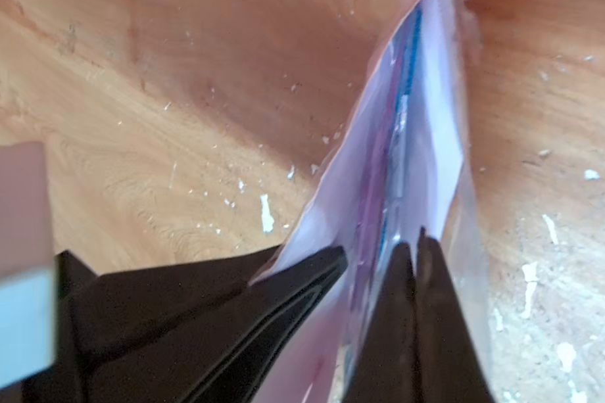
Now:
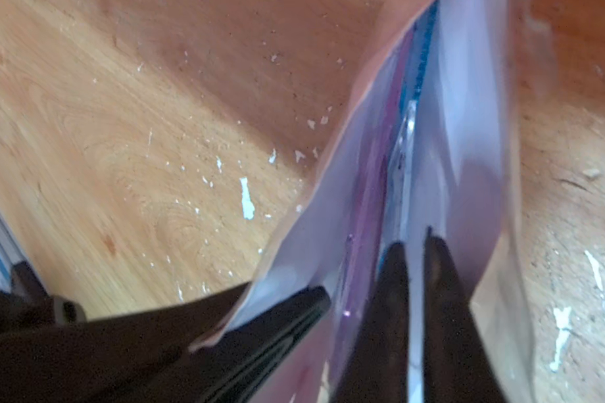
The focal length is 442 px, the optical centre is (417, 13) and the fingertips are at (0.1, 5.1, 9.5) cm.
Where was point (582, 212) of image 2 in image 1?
[539, 184]
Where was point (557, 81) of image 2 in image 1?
[516, 85]
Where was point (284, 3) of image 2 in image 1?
[302, 42]
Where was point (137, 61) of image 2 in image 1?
[164, 101]
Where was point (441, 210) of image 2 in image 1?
[427, 197]
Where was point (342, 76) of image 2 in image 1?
[351, 97]
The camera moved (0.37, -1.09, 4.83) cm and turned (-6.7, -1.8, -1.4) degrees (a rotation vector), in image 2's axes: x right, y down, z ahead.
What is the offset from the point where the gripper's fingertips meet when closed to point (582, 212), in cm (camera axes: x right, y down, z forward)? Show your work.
Match in image 1: (539, 184)
Lens distortion: small
Without the rotation = (539, 184) rotated by (6.7, 1.8, 1.4) degrees = (546, 131)
Parallax in y = 131 - 212 = -81 px
Pixels from centre = 131 - 13 = 118 px
Depth = (focal length · move down - pixels from centre · move ahead) / parallax = (442 · (-1.09) - 118 · 4.83) / (-81) = (-481.78 - 569.94) / (-81) = -1051.72 / (-81) = 13.0 cm
Right of the camera ≈ 4.9 cm
Down from the camera ≈ 5.5 cm
From the fingertips = (right, down, depth) - fingertips = (4.9, 5.5, 13.0) - (0.1, 5.1, 9.5) = (4.8, 0.4, 3.5) cm
If I closed now, would that point be between the fingertips? no
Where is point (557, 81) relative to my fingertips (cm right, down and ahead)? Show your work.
Match in image 1: (516, 85)
Lens distortion: small
Without the rotation = (516, 85) rotated by (6.7, 1.8, 1.4) degrees = (528, 36)
Parallax in y = 36 - 81 = -45 px
Pixels from centre = 36 - 13 = 23 px
Depth = (focal length · move down - pixels from centre · move ahead) / parallax = (442 · (-1.09) - 23 · 4.83) / (-45) = (-481.78 - 111.09) / (-45) = -592.87 / (-45) = 13.2 cm
Right of the camera = (x - centre x) · depth / focal length = (557 - 417) · 13.2 / 442 = 4.2 cm
Down from the camera = (y - centre y) · depth / focal length = (81 - 13) · 13.2 / 442 = 2.0 cm
From the fingertips = (right, down, depth) - fingertips = (4.2, 2.0, 13.2) - (0.1, 5.1, 9.5) = (4.1, -3.1, 3.7) cm
If I closed now, would that point be between the fingertips? no
